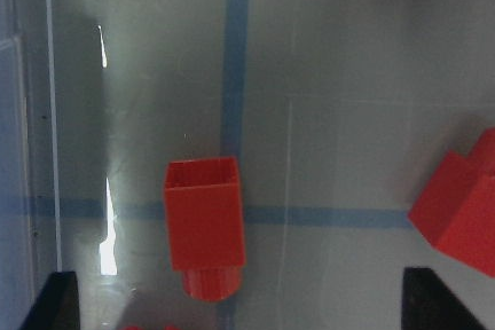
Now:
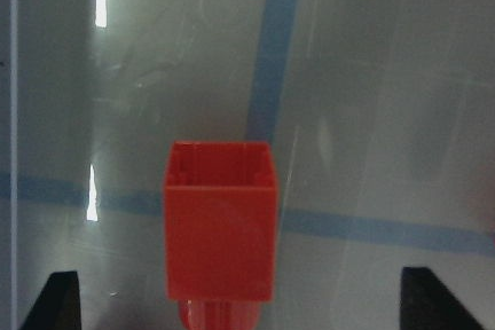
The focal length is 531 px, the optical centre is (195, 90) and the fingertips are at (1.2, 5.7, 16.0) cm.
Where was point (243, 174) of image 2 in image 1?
[219, 179]
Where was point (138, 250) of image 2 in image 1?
[151, 246]
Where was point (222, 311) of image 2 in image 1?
[213, 276]
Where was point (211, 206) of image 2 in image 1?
[196, 200]
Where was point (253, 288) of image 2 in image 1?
[231, 255]
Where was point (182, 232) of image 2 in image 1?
[179, 220]
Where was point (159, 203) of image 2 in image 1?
[164, 209]
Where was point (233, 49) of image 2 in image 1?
[204, 93]
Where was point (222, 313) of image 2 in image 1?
[213, 278]
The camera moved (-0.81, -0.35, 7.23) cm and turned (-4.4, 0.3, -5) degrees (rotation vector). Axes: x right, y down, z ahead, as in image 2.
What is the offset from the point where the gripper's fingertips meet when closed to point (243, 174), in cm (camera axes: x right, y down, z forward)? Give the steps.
In image 1: (219, 179)
Lens distortion: small
Without the rotation = (219, 179) rotated by (4.4, -0.3, 5) degrees = (210, 139)
Disparity in y = 139 - 174 = -35 px
Pixels from centre = 139 - 90 = 49 px
Depth = (focal length * move down - pixels from centre * move ahead) / disparity = (531 * (-0.35) - 49 * 7.23) / (-35) = (-185.85 - 354.27) / (-35) = -540.12 / (-35) = 15.4 cm
Right of the camera = (x - centre x) * depth / focal length = (243 - 195) * 15.4 / 531 = 1.4 cm
Down from the camera = (y - centre y) * depth / focal length = (174 - 90) * 15.4 / 531 = 2.4 cm
Offset = (right, down, depth) - fingertips = (1.4, 2.4, 15.4) - (1.2, 5.7, 16.0) = (0.2, -3.3, -0.6) cm
Is that point where the fingertips would close? no
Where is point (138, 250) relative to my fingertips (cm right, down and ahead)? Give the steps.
In image 1: (151, 246)
Lens distortion: small
Without the rotation = (151, 246) rotated by (4.4, -0.3, 5) degrees = (138, 198)
Disparity in y = 198 - 250 = -52 px
Pixels from centre = 198 - 90 = 108 px
Depth = (focal length * move down - pixels from centre * move ahead) / disparity = (531 * (-0.35) - 108 * 7.23) / (-52) = (-185.85 - 780.84) / (-52) = -966.69 / (-52) = 18.6 cm
Right of the camera = (x - centre x) * depth / focal length = (138 - 195) * 18.6 / 531 = -2.0 cm
Down from the camera = (y - centre y) * depth / focal length = (250 - 90) * 18.6 / 531 = 5.6 cm
Offset = (right, down, depth) - fingertips = (-2.0, 5.6, 18.6) - (1.2, 5.7, 16.0) = (-3.2, -0.1, 2.6) cm
Is that point where the fingertips would close? no
